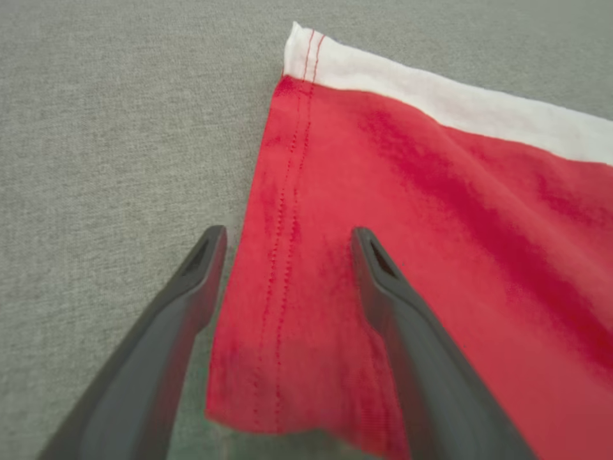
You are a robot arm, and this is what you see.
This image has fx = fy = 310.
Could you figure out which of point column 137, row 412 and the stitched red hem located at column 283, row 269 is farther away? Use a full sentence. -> Of point column 137, row 412 and the stitched red hem located at column 283, row 269, the more distant from the viewpoint is the stitched red hem located at column 283, row 269.
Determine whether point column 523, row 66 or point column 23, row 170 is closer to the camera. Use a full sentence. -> Looking at point column 523, row 66 and point column 23, row 170, what sits nearer the lens is point column 23, row 170.
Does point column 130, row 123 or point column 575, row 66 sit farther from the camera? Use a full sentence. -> Between point column 130, row 123 and point column 575, row 66, the object deeper in the scene is point column 575, row 66.
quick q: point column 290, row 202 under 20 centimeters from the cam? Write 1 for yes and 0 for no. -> 1
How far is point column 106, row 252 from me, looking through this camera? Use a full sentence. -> From the viewpoint of this photo, point column 106, row 252 is 10.4 centimeters away.
